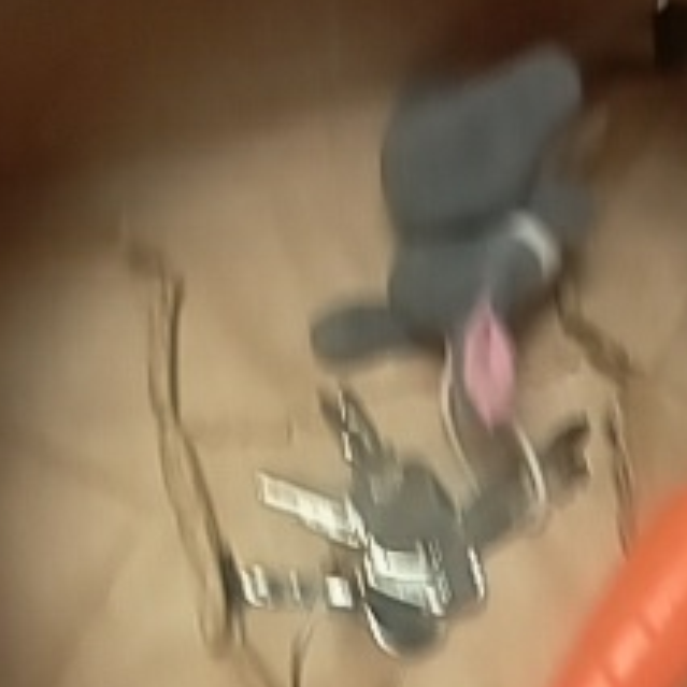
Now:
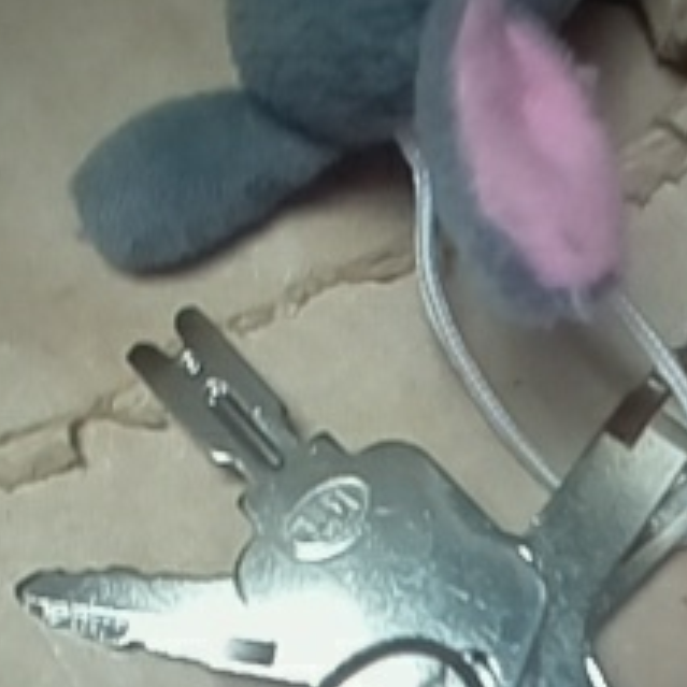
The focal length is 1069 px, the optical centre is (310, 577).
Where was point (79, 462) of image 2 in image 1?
[289, 440]
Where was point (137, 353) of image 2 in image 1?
[322, 404]
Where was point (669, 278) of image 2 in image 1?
[545, 418]
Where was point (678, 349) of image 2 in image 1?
[539, 450]
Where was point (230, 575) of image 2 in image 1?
[342, 499]
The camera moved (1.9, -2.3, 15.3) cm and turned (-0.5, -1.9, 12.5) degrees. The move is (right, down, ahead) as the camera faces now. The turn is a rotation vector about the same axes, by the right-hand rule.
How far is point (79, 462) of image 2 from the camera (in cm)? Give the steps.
Match in image 1: (289, 440)
Lens distortion: small
Corrected for the turn = (289, 440) rotated by (0.5, 1.9, -12.5) degrees = (294, 435)
Shift in x = 294 - 79 = 215 px
Pixels from centre = 294 - 310 = -16 px
Depth = (focal length * move right - pixels from centre * move ahead) / shift = (1069 * 1.9 - (-16) * 15.3) / 215 = (2031.1 - (-244.8)) / 215 = 2275.9 / 215 = 10.6 cm
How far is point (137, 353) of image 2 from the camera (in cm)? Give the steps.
Match in image 1: (322, 404)
Lens distortion: small
Corrected for the turn = (322, 404) rotated by (0.5, 1.9, -12.5) degrees = (318, 392)
Shift in x = 318 - 137 = 181 px
Pixels from centre = 318 - 310 = 8 px
Depth = (focal length * move right - pixels from centre * move ahead) / shift = (1069 * 1.9 - 8 * 15.3) / 181 = (2031.1 - 122.4) / 181 = 1908.7 / 181 = 10.5 cm
